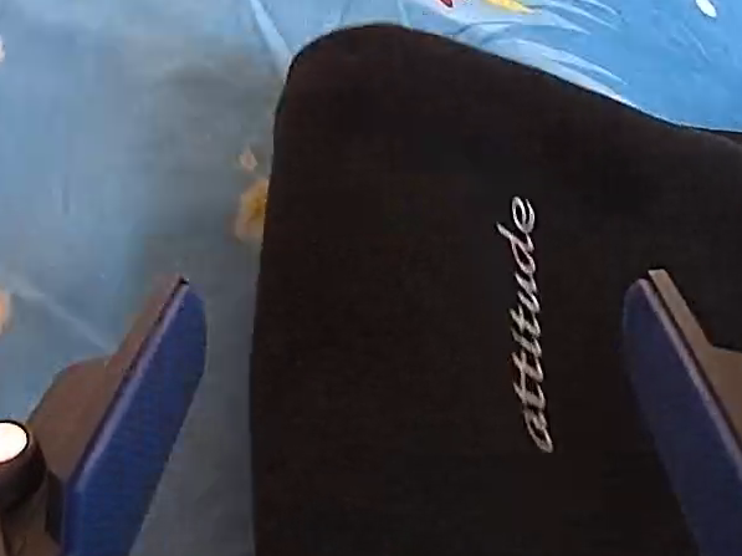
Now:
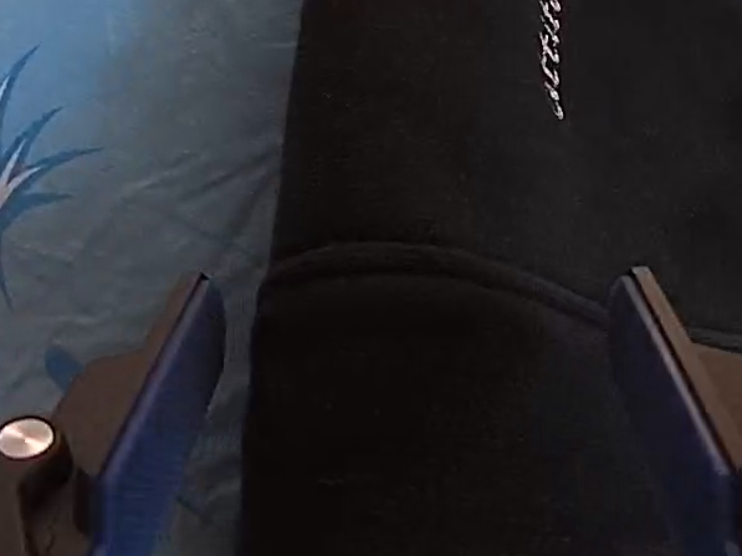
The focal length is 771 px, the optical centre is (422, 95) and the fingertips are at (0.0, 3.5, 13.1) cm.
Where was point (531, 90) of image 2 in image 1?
[513, 432]
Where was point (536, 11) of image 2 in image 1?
[508, 328]
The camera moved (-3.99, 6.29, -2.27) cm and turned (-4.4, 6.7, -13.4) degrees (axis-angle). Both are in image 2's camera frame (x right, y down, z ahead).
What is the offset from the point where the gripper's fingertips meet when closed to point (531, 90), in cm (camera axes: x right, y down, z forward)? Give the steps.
Same point in image 1: (513, 432)
Lens distortion: too large to triangulate
Estimated depth: about 17.9 cm
Right of the camera = (x - centre x) * depth / focal length = (531 - 422) * 17.9 / 771 = 2.5 cm
Down from the camera = (y - centre y) * depth / focal length = (90 - 95) * 17.9 / 771 = -0.1 cm
From the fingertips = (right, down, depth) - fingertips = (2.5, -0.1, 17.9) - (0.0, 3.5, 13.1) = (2.5, -3.6, 4.8) cm
Between the fingers? no
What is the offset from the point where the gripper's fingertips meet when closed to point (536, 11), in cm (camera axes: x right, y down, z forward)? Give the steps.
Same point in image 1: (508, 328)
Lens distortion: small
With the camera's turn undone = (508, 328) rotated by (4.4, -6.7, 13.4) degrees = (369, 268)
Disparity in y = 268 - 11 = 257 px
Pixels from centre = 268 - 95 = 173 px
Depth = (focal length * move down - pixels from centre * move ahead) / disparity = (771 * 6.29 - 173 * (-2.27)) / 257 = (4849.59 - (-392.71)) / 257 = 5242.3 / 257 = 20.4 cm
Right of the camera = (x - centre x) * depth / focal length = (536 - 422) * 20.4 / 771 = 3.0 cm
Down from the camera = (y - centre y) * depth / focal length = (11 - 95) * 20.4 / 771 = -2.2 cm
From the fingertips = (right, down, depth) - fingertips = (3.0, -2.2, 20.4) - (0.0, 3.5, 13.1) = (3.0, -5.7, 7.3) cm
Between the fingers? no
